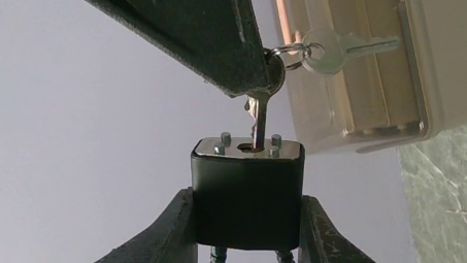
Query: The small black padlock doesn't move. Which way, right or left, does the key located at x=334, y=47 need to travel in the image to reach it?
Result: left
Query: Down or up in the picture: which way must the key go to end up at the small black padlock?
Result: down
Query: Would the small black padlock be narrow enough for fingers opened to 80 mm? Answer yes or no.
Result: yes
